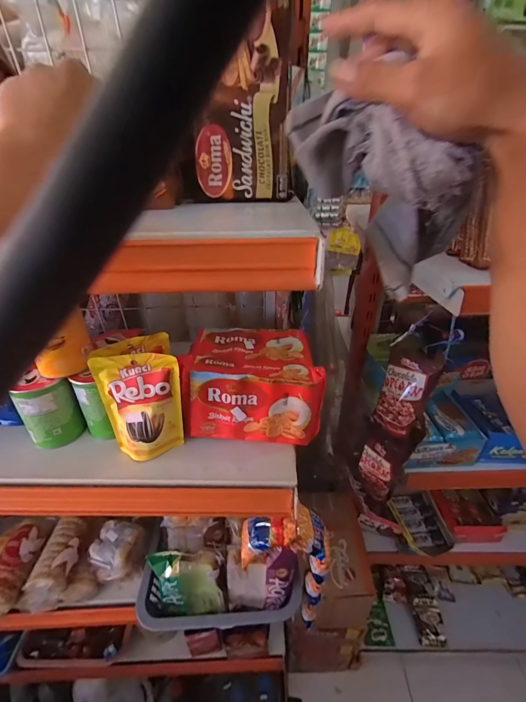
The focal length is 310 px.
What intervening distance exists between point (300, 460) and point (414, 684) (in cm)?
83.1

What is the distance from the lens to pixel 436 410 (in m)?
0.680

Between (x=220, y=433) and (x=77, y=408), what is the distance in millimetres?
195

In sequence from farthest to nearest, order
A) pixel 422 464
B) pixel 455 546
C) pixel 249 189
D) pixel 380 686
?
pixel 380 686, pixel 455 546, pixel 422 464, pixel 249 189

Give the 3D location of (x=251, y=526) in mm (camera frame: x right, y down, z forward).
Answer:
(-16, 249, 442)

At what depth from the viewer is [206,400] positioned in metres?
0.406

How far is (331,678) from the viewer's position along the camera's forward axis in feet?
3.395

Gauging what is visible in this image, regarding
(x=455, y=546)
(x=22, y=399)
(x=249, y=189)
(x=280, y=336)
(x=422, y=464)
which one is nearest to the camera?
(x=249, y=189)

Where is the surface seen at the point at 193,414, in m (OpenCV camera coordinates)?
(-0.092, 0.084, 0.416)

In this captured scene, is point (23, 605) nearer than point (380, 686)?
Yes

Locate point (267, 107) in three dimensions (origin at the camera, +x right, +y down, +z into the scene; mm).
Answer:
(5, -243, 312)

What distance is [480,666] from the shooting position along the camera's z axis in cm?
101.4

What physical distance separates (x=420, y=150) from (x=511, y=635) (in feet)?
5.179

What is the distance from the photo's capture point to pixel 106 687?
0.818 meters

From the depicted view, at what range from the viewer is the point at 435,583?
1099 mm

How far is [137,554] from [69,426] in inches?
12.19

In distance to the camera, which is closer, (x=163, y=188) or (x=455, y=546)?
(x=163, y=188)

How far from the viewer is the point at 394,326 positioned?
0.961m

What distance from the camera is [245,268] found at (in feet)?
0.708

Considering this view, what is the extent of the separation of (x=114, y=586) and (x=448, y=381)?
0.770m

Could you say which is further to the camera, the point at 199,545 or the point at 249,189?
the point at 199,545

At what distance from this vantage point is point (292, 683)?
3.329 ft

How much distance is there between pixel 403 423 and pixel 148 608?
51.2 centimetres
